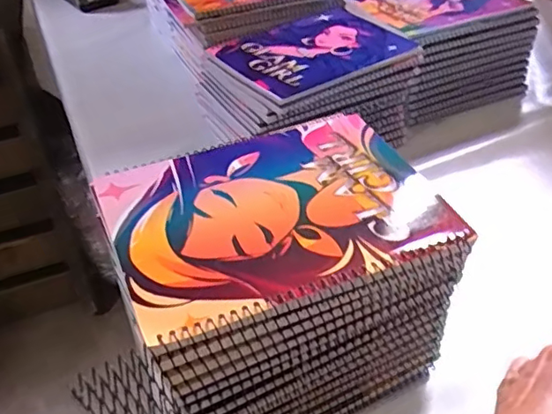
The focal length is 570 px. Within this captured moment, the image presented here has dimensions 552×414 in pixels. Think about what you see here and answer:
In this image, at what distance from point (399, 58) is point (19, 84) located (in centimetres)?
98.3

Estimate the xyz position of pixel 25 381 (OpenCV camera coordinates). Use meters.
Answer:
(-0.567, 0.396, 1.308)

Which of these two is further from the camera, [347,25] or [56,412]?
[56,412]

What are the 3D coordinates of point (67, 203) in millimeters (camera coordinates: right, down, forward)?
(-488, -7, 1347)

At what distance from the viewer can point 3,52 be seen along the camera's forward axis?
1.24 metres

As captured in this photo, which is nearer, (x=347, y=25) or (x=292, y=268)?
(x=292, y=268)

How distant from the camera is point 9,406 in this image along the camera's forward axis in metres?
1.28

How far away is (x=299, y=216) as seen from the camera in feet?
1.14

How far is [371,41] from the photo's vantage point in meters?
0.65

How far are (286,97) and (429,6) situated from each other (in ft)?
0.92

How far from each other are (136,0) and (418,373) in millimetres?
879

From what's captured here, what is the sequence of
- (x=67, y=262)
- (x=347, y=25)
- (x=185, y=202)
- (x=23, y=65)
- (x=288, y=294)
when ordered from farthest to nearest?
(x=67, y=262) → (x=23, y=65) → (x=347, y=25) → (x=185, y=202) → (x=288, y=294)

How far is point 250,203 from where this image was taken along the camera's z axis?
0.36 metres

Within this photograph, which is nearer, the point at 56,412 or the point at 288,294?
the point at 288,294

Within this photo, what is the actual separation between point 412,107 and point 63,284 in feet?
3.61

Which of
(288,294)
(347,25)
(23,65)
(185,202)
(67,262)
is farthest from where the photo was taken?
(67,262)

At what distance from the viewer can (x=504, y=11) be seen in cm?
69.7

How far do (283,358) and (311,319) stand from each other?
3.2cm

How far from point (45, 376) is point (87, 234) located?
0.34m

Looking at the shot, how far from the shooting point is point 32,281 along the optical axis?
4.789 feet

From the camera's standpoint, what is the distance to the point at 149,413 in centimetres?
30.5

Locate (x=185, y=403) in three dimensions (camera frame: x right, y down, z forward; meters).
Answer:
(-0.050, 0.109, 0.318)

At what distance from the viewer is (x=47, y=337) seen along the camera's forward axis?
1353 mm
